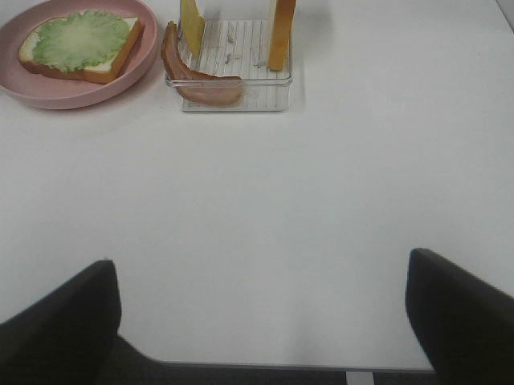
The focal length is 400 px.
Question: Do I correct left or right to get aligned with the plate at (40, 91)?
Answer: That's left.

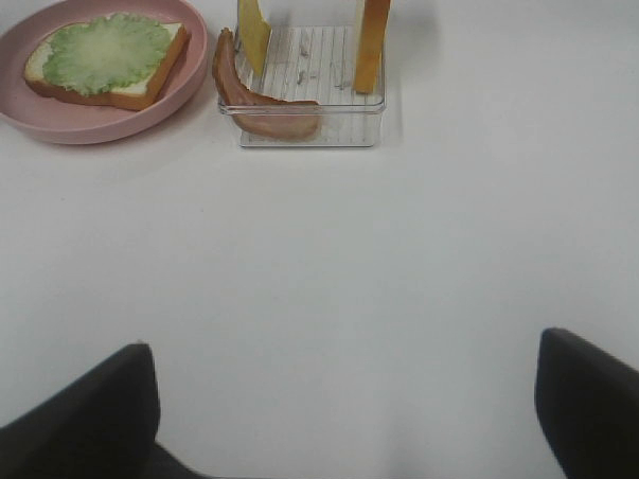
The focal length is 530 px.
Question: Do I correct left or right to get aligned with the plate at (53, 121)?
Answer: That's left.

